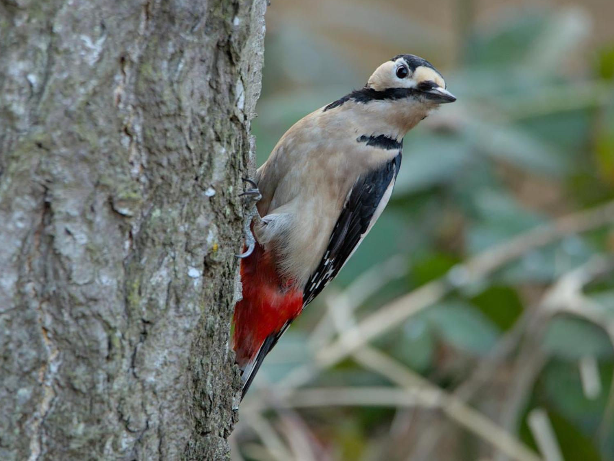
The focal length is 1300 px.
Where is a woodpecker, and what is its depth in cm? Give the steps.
Location: (324, 198)
Edge pixels: (243, 394), (410, 54)
Span in pixels = sqrt((410 - 243)^2 + (394 - 54)^2) = 379 px
Actual span: about 19.5 cm
Depth = focal length * actual span / span in pixels = 1300 * 19.5 / 379 = 66.9 cm
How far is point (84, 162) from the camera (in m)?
0.457
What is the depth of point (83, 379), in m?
0.463
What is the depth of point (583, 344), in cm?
82.6
